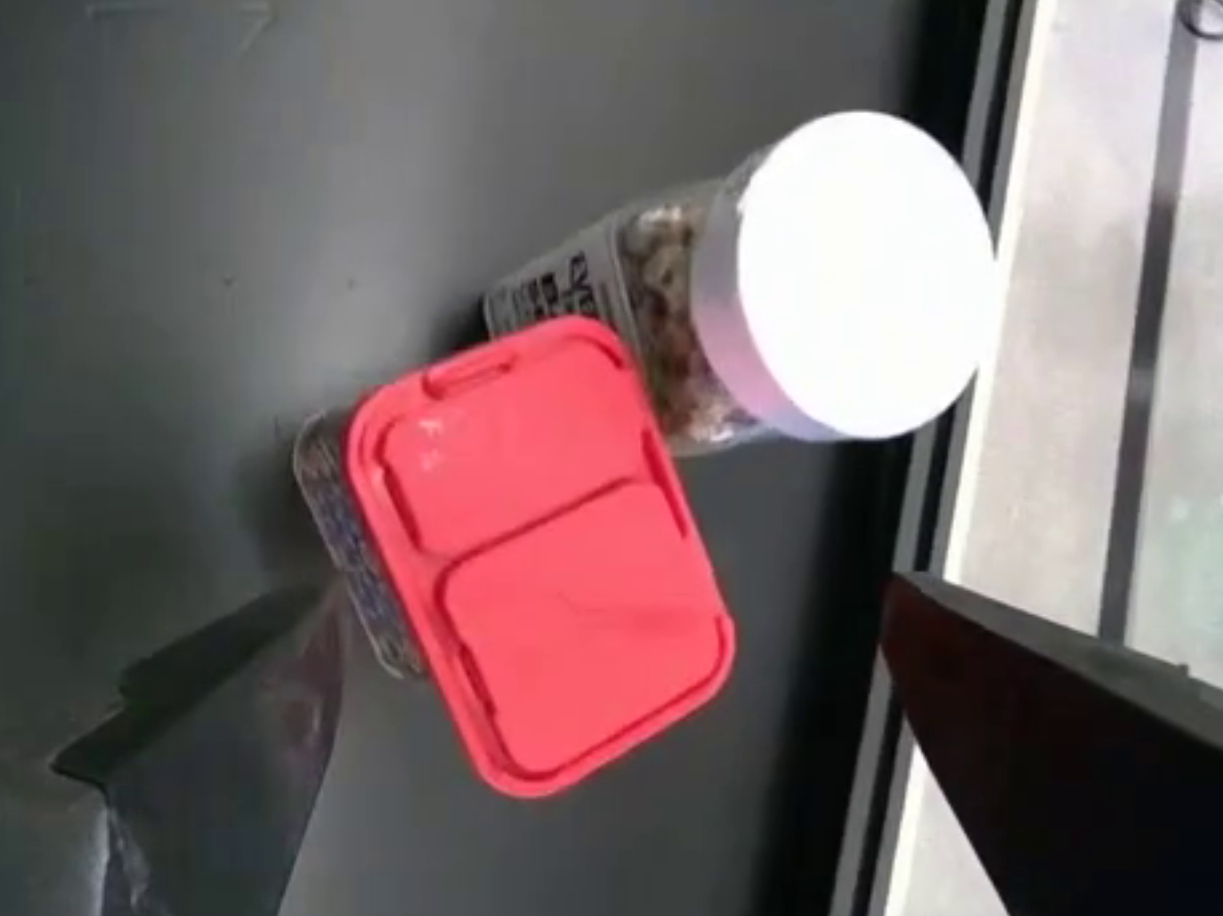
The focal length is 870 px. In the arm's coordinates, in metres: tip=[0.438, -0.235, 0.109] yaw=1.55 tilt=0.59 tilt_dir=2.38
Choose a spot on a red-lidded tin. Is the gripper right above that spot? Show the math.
Red-lidded tin: at (538, 588)
Going straight down, the gripper lands at: (557, 592)
Error right in the image ≈ -0.003 m
Error up in the image ≈ 0.000 m
Image right, in the arm's axes = (cos(yaw), sin(yaw)) = (cos(1.55), sin(1.55)) = (0.021, 1.000)
Image up, in the arm's axes = (-sin(yaw), cos(yaw)) = (-1.000, 0.021)
Move = error right × image right + error up × image up = -0.003 × (0.021, 1.000) + 0.000 × (-1.000, 0.021) = (0.000, -0.003) m
Goal = tip + move = (0.438, -0.235) + (0.000, -0.003) = (0.438, -0.238) m
Length of the move = √(0.000² + (-0.003)²) = 0.003 m
Lined up (within 0.02 m)? 0.003 < 0.02, so yes
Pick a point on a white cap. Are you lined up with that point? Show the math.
White cap: at (858, 273)
Going straight down, the gripper lands at: (557, 592)
Error right in the image ≈ 0.030 m
Error up in the image ≈ 0.045 m
Image right, in the arm's axes = (cos(yaw), sin(yaw)) = (cos(1.55), sin(1.55)) = (0.021, 1.000)
Image up, in the arm's axes = (-sin(yaw), cos(yaw)) = (-1.000, 0.021)
Move = error right × image right + error up × image up = 0.030 × (0.021, 1.000) + 0.045 × (-1.000, 0.021) = (-0.044, 0.031) m
Goal = tip + move = (0.438, -0.235) + (-0.044, 0.031) = (0.394, -0.204) m
Length of the move = √((-0.044)² + 0.031²) = 0.054 m
Lined up (within 0.02 m)? 0.054 ≥ 0.02, so no
